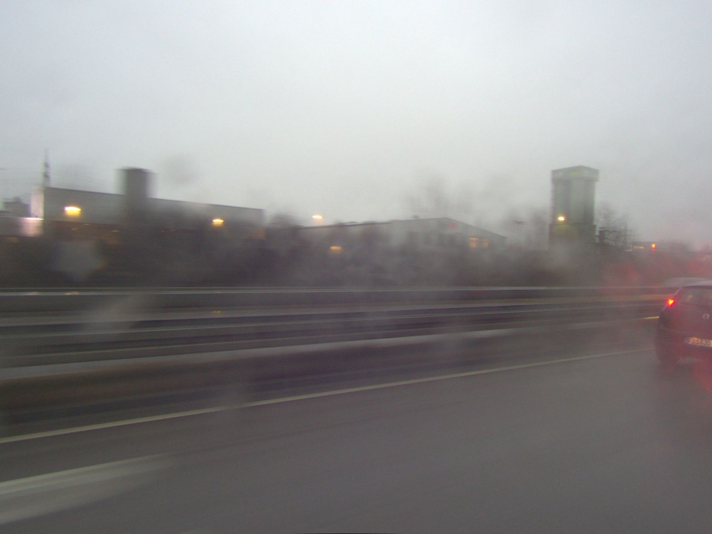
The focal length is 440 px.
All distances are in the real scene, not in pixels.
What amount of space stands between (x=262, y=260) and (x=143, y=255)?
5.15m

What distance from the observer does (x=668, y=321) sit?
19.6 ft

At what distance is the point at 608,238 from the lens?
43854 mm

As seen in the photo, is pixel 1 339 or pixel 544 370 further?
pixel 544 370

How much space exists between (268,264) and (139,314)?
52.8 ft

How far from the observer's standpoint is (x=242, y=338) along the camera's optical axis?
5715mm

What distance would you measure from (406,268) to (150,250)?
44.1 feet

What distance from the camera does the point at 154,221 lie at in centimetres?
1868

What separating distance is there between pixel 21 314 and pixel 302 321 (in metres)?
3.23

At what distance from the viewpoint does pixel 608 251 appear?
4376cm

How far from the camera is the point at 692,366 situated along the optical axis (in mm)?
5736

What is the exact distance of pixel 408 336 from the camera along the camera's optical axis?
8.00 m

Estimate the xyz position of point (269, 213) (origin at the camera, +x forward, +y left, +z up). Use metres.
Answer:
(25.90, 5.15, 3.06)

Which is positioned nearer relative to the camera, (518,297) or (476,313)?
(476,313)

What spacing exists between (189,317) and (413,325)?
3.45 m

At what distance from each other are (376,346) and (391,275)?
17.2m

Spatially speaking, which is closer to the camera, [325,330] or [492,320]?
[325,330]

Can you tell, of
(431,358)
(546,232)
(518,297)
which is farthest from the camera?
(546,232)

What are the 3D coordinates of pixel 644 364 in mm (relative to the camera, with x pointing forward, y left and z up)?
(6076, -3973, -1291)

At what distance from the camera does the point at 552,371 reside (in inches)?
250

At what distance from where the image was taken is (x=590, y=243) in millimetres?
43523

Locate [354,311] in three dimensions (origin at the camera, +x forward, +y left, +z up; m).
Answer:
(7.61, 0.02, -0.74)

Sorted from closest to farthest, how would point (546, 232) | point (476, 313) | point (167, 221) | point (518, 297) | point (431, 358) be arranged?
point (431, 358) → point (476, 313) → point (518, 297) → point (167, 221) → point (546, 232)
